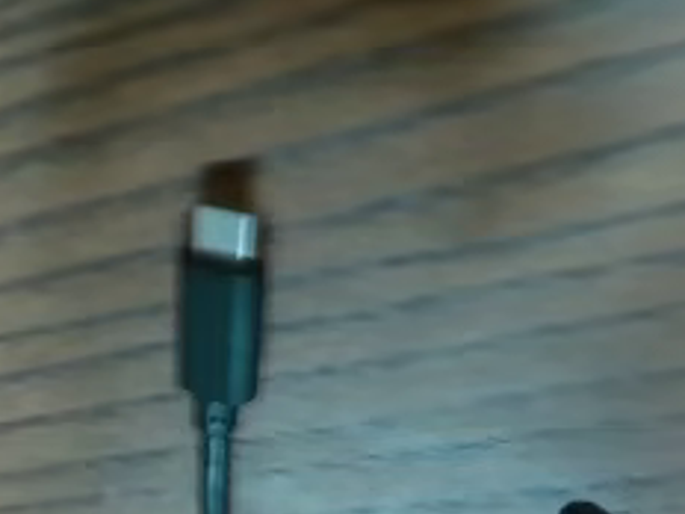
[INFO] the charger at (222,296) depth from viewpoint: 0.129m
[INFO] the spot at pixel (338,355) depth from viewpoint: 0.135m
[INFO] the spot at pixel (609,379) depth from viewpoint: 0.134m
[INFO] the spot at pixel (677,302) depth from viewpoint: 0.129m
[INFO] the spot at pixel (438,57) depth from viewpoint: 0.119m
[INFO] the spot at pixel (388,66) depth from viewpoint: 0.119m
